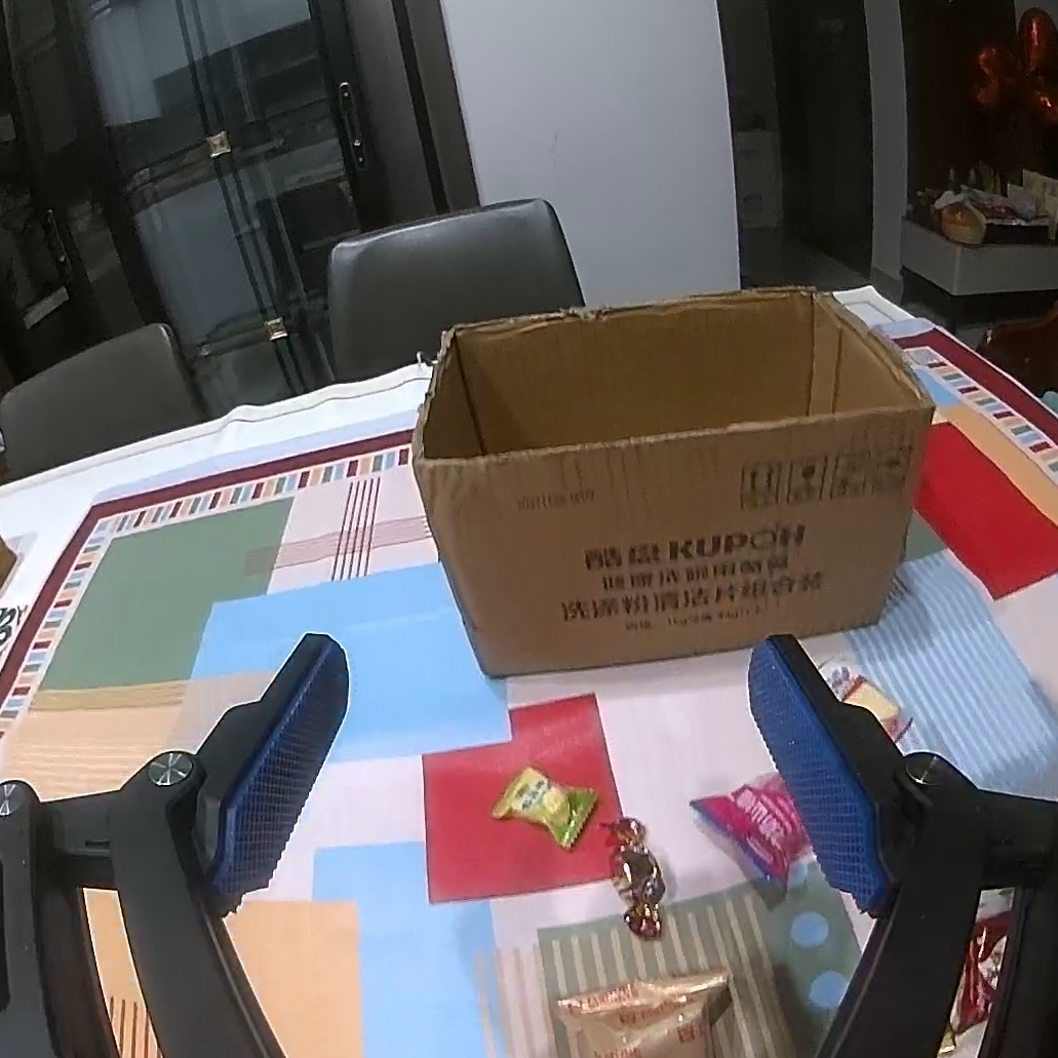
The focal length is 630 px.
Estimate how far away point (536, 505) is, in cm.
26.5
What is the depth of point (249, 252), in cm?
138.1
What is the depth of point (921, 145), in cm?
193.6
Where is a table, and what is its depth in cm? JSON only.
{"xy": [165, 497], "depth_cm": 57.6}
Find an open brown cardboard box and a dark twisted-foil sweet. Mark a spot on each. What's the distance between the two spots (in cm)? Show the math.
Open brown cardboard box: pixel (674, 518), depth ≈ 26.8 cm
Dark twisted-foil sweet: pixel (638, 877), depth ≈ 22.4 cm
Difference across the image ≈ 15.1 cm
Depth difference = 26.8 - 22.4 = 4.4 cm
Straight-line distance = √(difference across the image² + depth difference²) = √(15.1² + 4.4²) = 15.7 cm
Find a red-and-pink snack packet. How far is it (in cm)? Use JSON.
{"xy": [749, 819], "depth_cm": 23.1}
